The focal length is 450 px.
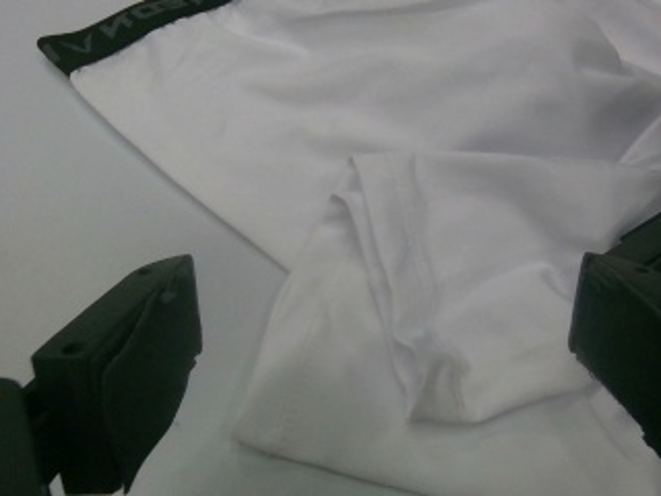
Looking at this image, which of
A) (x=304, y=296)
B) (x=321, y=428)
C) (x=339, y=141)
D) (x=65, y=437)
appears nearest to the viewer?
(x=65, y=437)

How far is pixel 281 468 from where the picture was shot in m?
0.123

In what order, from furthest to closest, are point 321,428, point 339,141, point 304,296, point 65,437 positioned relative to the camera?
1. point 339,141
2. point 304,296
3. point 321,428
4. point 65,437

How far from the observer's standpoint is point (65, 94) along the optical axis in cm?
21.9

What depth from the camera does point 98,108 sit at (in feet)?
0.692

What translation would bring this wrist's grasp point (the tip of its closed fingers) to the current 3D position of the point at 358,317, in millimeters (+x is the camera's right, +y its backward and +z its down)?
(-4, -35, 16)

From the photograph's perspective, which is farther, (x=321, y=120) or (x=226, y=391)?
(x=321, y=120)

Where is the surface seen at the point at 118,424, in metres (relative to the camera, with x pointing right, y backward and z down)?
(-0.032, -0.068, 0.027)

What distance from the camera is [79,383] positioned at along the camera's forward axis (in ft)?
0.206

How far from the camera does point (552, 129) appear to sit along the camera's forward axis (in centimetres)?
16.2

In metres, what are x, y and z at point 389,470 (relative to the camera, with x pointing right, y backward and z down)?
(0.016, -0.121, 0.061)

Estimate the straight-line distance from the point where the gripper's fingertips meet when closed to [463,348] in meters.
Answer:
0.046

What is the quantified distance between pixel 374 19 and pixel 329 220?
0.412 feet

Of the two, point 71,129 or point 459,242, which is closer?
point 459,242

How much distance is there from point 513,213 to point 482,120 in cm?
4.1

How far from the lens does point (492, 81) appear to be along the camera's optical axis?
0.169 m

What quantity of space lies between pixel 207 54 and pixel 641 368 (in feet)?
0.760

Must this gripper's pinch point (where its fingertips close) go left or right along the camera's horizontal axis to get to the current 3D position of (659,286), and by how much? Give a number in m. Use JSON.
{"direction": "right", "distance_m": 0.043}

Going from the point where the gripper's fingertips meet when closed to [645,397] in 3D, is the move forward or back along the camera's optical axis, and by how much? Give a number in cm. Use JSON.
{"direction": "back", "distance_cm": 4.0}

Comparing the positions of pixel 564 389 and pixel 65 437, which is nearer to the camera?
pixel 65 437

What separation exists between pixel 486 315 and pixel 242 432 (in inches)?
3.25

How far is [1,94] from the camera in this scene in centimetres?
22.0

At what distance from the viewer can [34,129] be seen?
205 millimetres

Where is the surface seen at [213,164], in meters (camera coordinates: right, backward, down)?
(-0.049, -0.189, -0.035)

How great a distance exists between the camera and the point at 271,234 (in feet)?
0.548

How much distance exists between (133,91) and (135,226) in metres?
0.083

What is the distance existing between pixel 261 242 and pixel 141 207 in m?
0.052
